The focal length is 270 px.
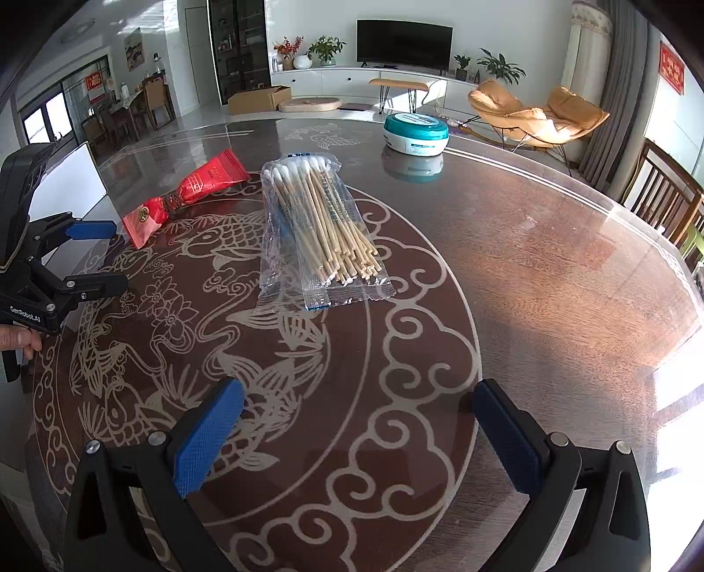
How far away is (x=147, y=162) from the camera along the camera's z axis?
1.066ft

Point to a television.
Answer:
(404, 41)

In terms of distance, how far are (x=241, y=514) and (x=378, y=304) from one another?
0.13 m

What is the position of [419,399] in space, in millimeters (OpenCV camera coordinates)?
(29, 44, 117)

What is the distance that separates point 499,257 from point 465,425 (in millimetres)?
120

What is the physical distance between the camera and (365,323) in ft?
0.46

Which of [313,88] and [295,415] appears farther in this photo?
[313,88]

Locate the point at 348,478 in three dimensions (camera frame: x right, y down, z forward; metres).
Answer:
(-0.003, 0.073, 0.096)

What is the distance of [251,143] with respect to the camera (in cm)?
30.3

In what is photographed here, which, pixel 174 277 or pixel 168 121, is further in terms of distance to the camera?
pixel 168 121

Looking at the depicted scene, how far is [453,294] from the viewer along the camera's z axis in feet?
0.50

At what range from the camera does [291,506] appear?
0.09 metres

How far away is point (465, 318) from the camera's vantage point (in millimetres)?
142

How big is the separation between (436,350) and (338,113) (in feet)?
8.71

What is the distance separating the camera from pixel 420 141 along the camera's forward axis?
246mm

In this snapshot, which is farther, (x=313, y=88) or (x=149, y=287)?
(x=313, y=88)

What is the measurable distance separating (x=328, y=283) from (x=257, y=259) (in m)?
0.06

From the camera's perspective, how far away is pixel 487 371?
0.12 metres
